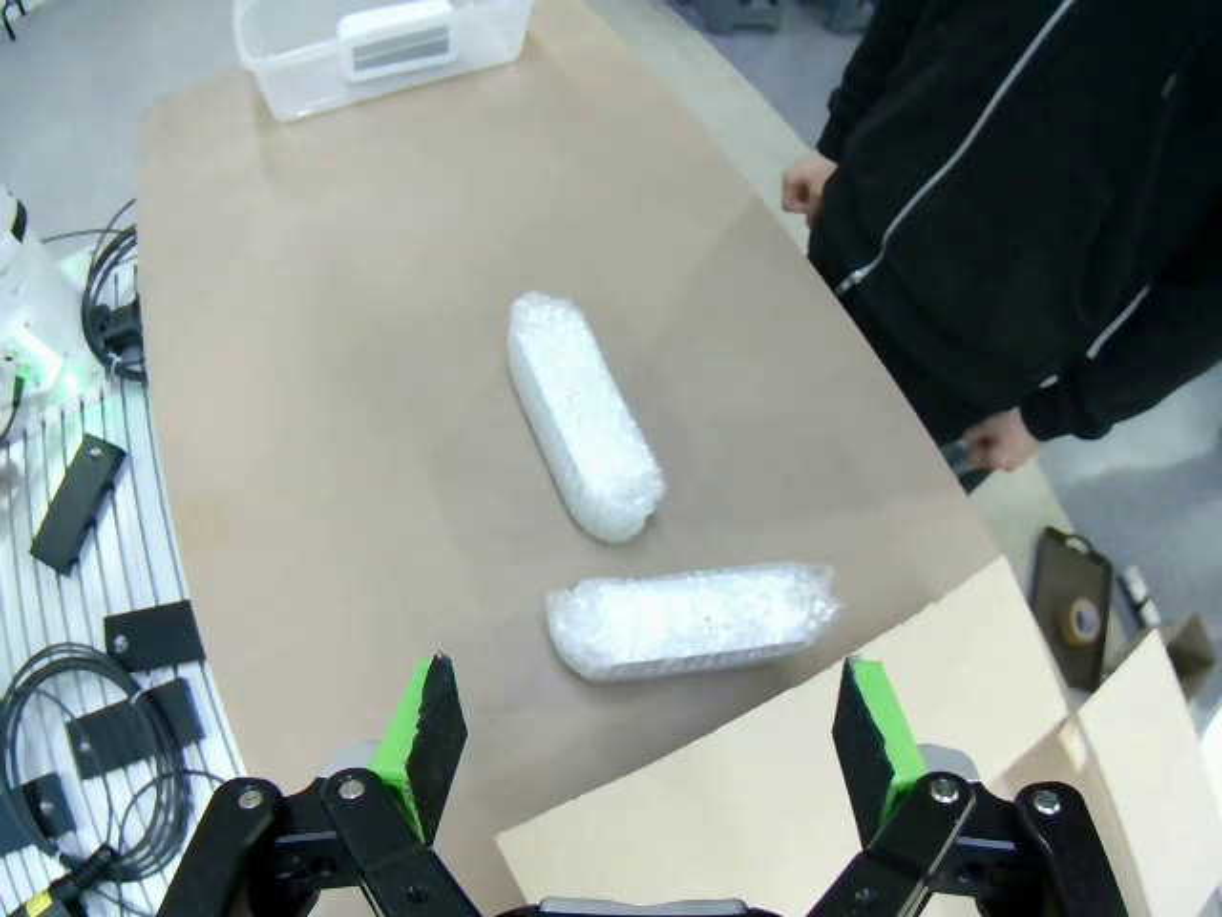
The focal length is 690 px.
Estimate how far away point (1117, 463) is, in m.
1.675
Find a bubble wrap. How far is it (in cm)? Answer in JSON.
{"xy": [604, 469], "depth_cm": 42.9}
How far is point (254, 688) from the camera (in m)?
0.418
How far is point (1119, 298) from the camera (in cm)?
46.5
